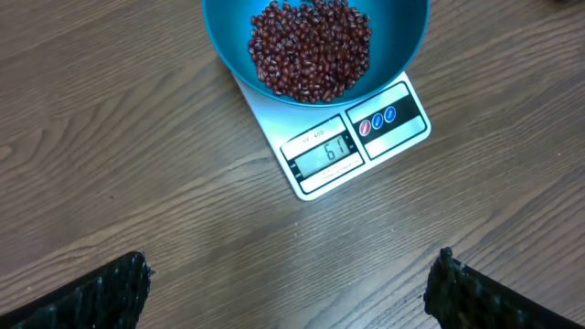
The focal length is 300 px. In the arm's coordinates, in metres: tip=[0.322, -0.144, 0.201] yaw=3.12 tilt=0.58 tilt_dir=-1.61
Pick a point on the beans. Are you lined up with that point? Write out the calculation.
Beans: at (311, 46)
Where the gripper would land: (290, 223)
Gap right in the image ≈ 0.016 m
Gap up in the image ≈ 0.164 m
Image right, in the arm's axes = (cos(yaw), sin(yaw)) = (cos(3.12), sin(3.12)) = (-1.000, 0.022)
Image up, in the arm's axes = (-sin(yaw), cos(yaw)) = (-0.022, -1.000)
Move = gap right · image right + gap up · image up = 0.016 · (-1.000, 0.022) + 0.164 · (-0.022, -1.000) = (-0.020, -0.164) m
New position = tip + move = (0.322, -0.144) + (-0.020, -0.164) = (0.302, -0.308) m
Distance to move = √((-0.020)² + (-0.164)²) = 0.165 m
Lined up (within 0.02 m)? 0.165 ≥ 0.02, so no
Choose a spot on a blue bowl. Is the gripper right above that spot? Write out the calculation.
Blue bowl: at (401, 46)
Where the gripper would land: (290, 223)
Gap right in the image ≈ 0.089 m
Gap up in the image ≈ 0.149 m
Image right, in the arm's axes = (cos(yaw), sin(yaw)) = (cos(3.12), sin(3.12)) = (-1.000, 0.022)
Image up, in the arm's axes = (-sin(yaw), cos(yaw)) = (-0.022, -1.000)
Move = gap right · image right + gap up · image up = 0.089 · (-1.000, 0.022) + 0.149 · (-0.022, -1.000) = (-0.092, -0.147) m
New position = tip + move = (0.322, -0.144) + (-0.092, -0.147) = (0.230, -0.291) m
Distance to move = √((-0.092)² + (-0.147)²) = 0.173 m
Lined up (within 0.02 m)? 0.173 ≥ 0.02, so no
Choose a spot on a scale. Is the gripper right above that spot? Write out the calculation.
Scale: at (356, 145)
Where the gripper would land: (290, 223)
Gap right in the image ≈ 0.063 m
Gap up in the image ≈ 0.077 m
Image right, in the arm's axes = (cos(yaw), sin(yaw)) = (cos(3.12), sin(3.12)) = (-1.000, 0.022)
Image up, in the arm's axes = (-sin(yaw), cos(yaw)) = (-0.022, -1.000)
Move = gap right · image right + gap up · image up = 0.063 · (-1.000, 0.022) + 0.077 · (-0.022, -1.000) = (-0.065, -0.076) m
New position = tip + move = (0.322, -0.144) + (-0.065, -0.076) = (0.257, -0.220) m
Distance to move = √((-0.065)² + (-0.076)²) = 0.100 m
Lined up (within 0.02 m)? 0.100 ≥ 0.02, so no
